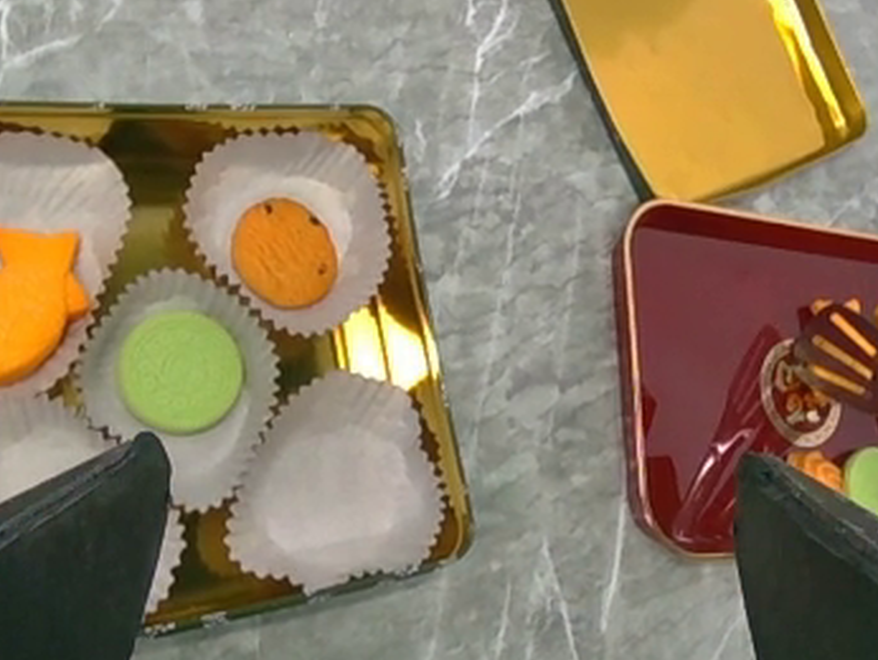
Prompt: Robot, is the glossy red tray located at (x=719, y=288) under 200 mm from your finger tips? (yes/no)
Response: no

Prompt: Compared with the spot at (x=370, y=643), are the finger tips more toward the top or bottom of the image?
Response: top

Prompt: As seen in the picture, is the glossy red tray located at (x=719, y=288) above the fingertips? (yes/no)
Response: yes

